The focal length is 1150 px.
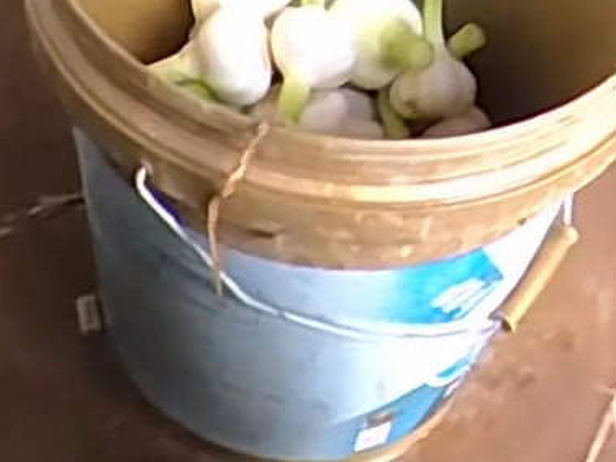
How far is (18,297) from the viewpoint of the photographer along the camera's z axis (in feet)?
2.825

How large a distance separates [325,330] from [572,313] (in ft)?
1.300

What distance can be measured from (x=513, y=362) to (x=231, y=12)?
37.9 cm

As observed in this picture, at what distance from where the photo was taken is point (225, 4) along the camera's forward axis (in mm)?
709

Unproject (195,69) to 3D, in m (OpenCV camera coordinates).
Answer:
(-0.070, -0.100, 0.704)

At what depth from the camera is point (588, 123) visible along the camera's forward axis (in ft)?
1.686

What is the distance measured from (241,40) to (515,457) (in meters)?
0.369

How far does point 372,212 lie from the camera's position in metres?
0.491

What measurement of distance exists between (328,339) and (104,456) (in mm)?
252

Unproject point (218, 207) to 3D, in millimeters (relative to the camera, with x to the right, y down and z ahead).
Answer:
(-39, -11, 501)

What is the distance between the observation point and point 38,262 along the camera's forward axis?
0.884 m

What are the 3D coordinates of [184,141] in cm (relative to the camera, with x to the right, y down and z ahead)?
(-5.3, -3.8, 48.8)

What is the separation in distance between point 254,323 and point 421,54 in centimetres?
20.6

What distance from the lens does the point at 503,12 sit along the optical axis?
73.4 cm

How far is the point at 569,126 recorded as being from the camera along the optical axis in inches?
19.73

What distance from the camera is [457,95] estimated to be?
0.724 meters

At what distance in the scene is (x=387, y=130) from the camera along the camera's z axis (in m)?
0.782

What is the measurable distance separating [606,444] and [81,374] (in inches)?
15.76
